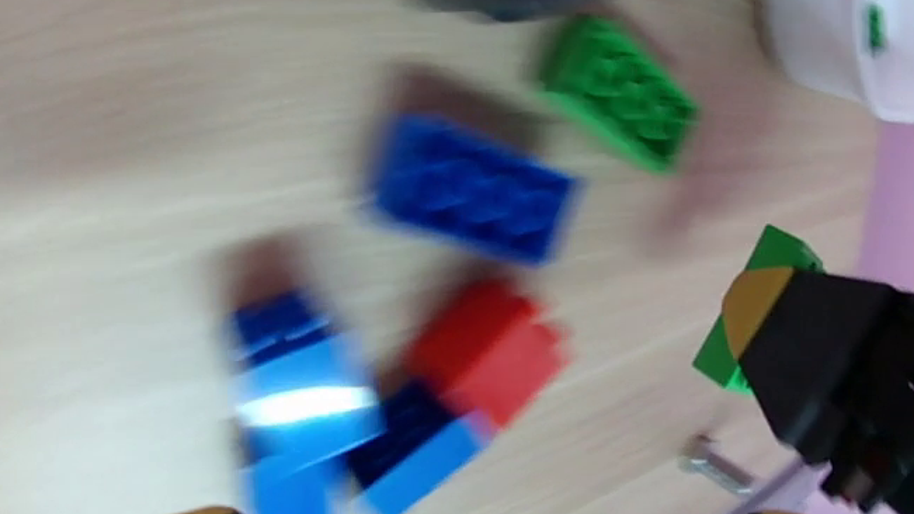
Query: If this photo were rotated 180 degrees, which would then sit nearer the bottom edge, the red lego seen at column 487, row 353 or the blue brick seen at column 444, row 181?
Result: the blue brick
Query: If a laser dot intended for the green brick seen at column 600, row 77 fell on the blue brick seen at column 444, row 181, would the dot be off to the right or left of where it should be?
Result: left
Query: One person says the green brick seen at column 600, row 77 is left of the blue brick seen at column 444, row 181 in the camera view; another says right. Which word did the correct person use: right or left?
Result: right
